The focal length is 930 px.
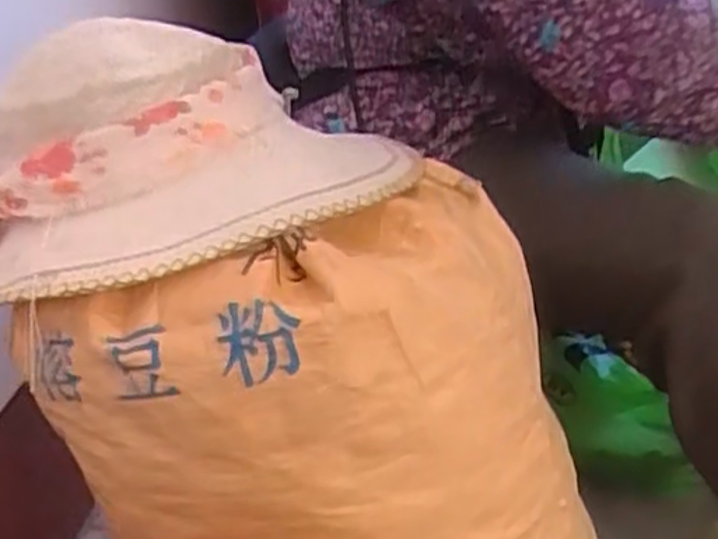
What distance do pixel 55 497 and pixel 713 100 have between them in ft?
2.17

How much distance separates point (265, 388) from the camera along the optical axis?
508 mm

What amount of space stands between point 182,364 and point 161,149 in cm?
13.1

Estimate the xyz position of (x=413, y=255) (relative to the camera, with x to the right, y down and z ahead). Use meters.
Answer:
(0.033, -0.008, 0.560)

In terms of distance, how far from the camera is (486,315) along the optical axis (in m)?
0.57

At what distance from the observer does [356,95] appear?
82.1cm

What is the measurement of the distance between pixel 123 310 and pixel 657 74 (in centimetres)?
39.4

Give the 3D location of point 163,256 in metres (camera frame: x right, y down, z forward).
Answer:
(-0.107, -0.007, 0.534)

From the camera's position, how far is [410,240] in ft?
1.86

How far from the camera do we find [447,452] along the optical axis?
546 mm

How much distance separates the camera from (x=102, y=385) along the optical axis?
0.55 metres

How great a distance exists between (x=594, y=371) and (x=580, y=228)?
19.1cm

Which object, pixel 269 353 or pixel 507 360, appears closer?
pixel 269 353

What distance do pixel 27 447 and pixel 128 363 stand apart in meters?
0.38

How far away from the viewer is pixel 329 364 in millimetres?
506

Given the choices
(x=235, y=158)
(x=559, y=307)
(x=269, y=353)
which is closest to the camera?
(x=269, y=353)

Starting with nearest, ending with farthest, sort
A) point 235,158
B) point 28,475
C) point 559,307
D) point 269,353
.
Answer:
point 269,353 → point 235,158 → point 559,307 → point 28,475

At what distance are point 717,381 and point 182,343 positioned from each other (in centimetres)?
36.2

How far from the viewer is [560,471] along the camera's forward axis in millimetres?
620

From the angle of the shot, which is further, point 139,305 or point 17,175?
point 17,175

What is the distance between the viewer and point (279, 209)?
0.55 m

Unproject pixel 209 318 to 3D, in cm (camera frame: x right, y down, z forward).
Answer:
(-7.9, 2.6, 51.4)
